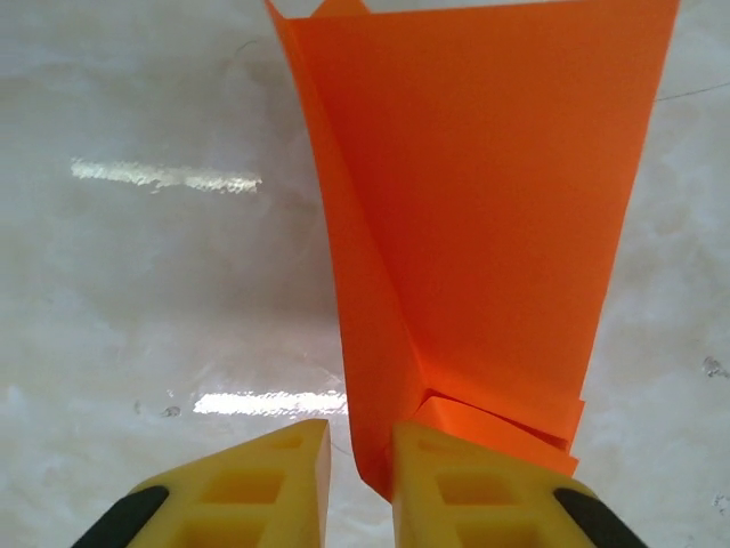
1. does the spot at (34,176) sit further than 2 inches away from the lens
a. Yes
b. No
a.
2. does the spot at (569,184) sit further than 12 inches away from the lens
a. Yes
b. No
b.
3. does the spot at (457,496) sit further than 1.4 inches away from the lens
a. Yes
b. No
a.
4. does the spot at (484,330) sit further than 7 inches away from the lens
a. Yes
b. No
b.
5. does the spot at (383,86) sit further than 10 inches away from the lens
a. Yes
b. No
b.
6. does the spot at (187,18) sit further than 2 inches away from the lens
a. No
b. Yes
b.
